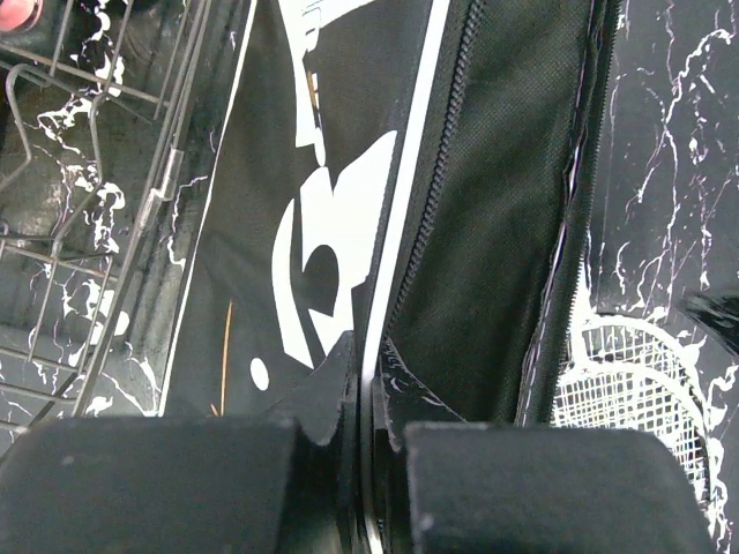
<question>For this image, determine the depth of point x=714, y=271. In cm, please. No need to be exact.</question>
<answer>Roughly 36 cm.</answer>
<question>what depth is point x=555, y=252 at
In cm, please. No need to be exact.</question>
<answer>Roughly 12 cm.</answer>
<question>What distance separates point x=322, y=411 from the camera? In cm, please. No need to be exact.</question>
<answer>Roughly 8 cm.</answer>
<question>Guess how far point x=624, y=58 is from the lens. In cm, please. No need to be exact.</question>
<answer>Roughly 32 cm.</answer>
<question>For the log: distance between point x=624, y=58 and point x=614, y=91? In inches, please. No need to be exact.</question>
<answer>Roughly 1 in.</answer>
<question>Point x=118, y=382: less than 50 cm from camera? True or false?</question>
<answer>True.</answer>
